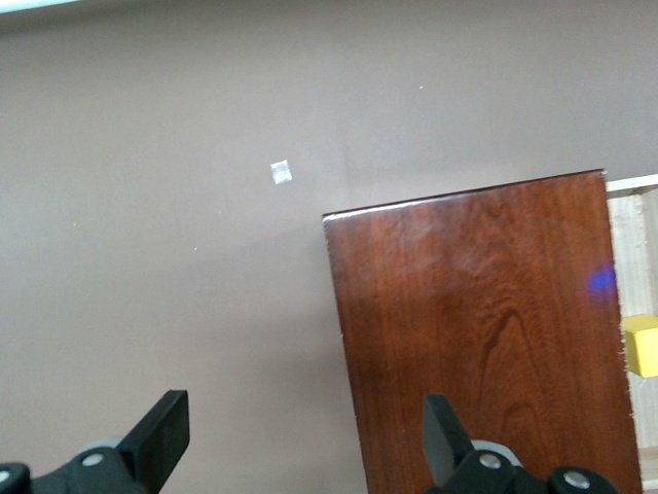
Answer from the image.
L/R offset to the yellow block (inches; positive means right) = 13
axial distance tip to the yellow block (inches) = 10
